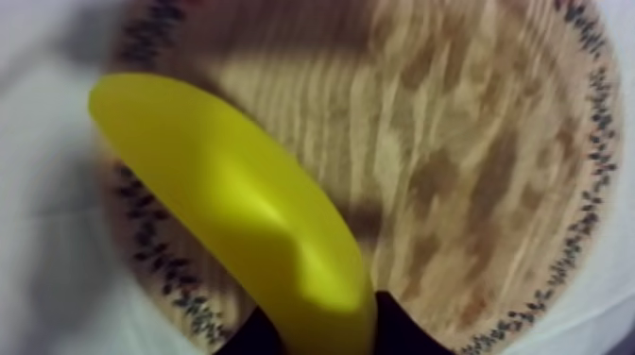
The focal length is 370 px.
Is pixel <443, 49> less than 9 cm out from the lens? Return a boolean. False
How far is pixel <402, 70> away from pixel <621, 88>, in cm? About 19.3 cm
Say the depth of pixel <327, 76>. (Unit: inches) About 7.2 in
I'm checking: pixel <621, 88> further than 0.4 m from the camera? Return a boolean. False
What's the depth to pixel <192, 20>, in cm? About 16.5 cm
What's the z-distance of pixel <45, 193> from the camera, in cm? About 18.6 cm
